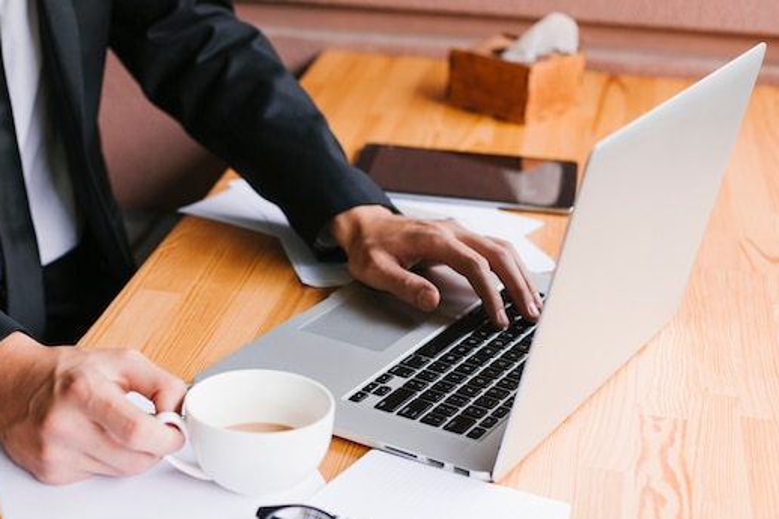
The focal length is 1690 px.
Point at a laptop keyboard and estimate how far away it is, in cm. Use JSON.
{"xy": [457, 376], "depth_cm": 120.9}
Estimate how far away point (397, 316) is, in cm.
131.5
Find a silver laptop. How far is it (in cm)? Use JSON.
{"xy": [573, 324], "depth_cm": 109.1}
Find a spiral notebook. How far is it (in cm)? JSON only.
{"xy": [447, 513], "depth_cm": 105.6}
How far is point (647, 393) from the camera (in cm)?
122.1
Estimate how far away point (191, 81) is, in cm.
159.4
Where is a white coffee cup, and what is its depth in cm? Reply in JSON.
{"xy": [254, 429], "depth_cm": 109.4}
